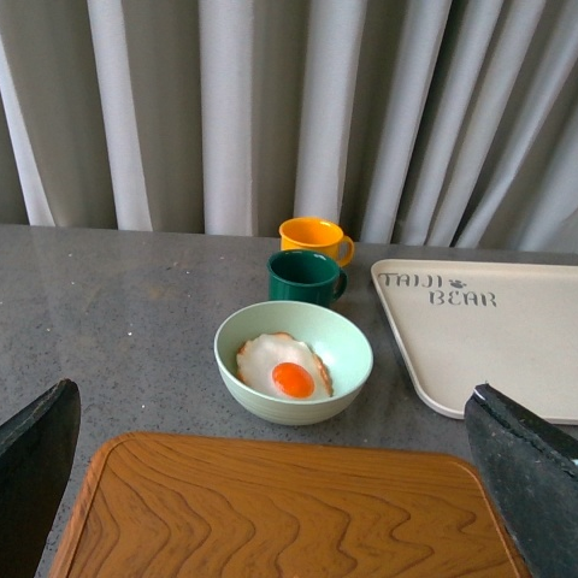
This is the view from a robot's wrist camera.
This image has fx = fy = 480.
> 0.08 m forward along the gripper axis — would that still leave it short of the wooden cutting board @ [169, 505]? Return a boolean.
true
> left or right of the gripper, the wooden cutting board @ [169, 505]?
left
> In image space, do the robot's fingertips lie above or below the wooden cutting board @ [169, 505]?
above
